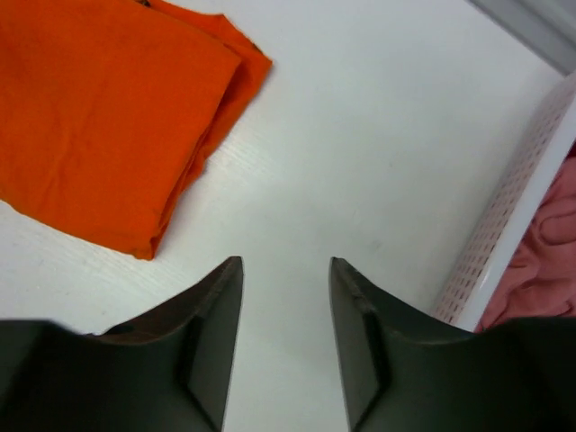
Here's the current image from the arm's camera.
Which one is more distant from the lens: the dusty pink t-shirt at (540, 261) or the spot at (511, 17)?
spot at (511, 17)
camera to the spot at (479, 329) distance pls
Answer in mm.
259
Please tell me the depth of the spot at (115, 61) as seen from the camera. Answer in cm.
29.7
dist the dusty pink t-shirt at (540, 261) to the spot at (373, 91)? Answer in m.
0.191
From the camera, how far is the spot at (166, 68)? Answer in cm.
29.2
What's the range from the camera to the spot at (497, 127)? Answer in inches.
13.0
